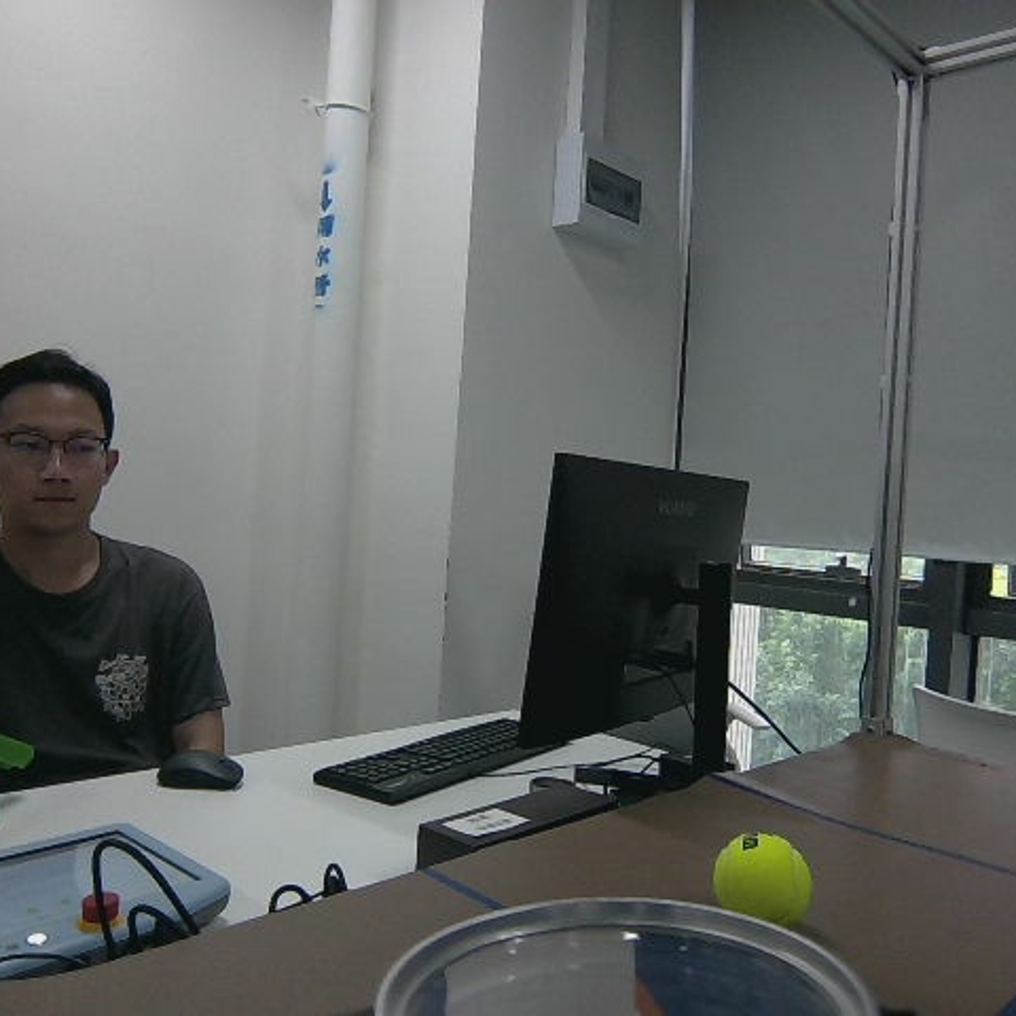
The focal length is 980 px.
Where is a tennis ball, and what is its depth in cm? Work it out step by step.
Location: (760, 877)
Edge pixels: (715, 862), (811, 888)
Apparent size = sqrt((811 - 715)**2 + (888 - 862)**2) = 99 px
Real size ~ 6.8 cm
Depth = focal length * real size / apparent size = 980 * 6.8 / 99 = 67.3 cm
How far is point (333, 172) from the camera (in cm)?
248.5
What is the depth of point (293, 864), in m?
1.01
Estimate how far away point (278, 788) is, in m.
1.26
